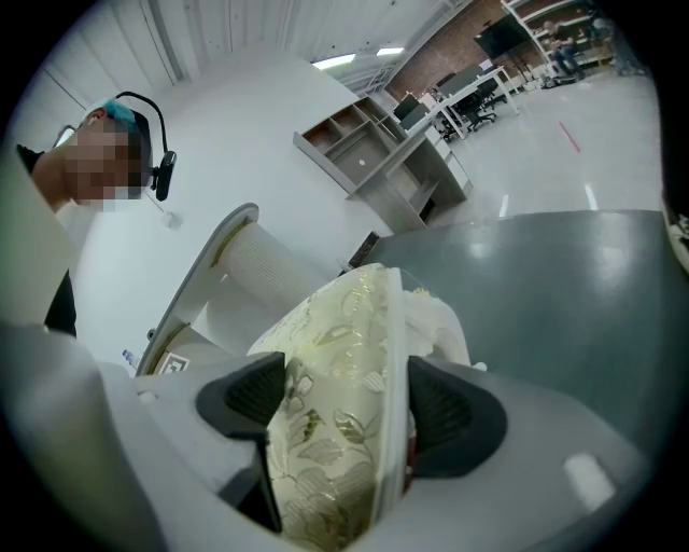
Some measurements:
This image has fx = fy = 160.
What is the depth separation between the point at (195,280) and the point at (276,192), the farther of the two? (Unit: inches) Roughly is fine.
About 19 inches

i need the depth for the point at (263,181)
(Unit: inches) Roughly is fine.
About 38 inches

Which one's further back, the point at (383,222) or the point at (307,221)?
The point at (383,222)

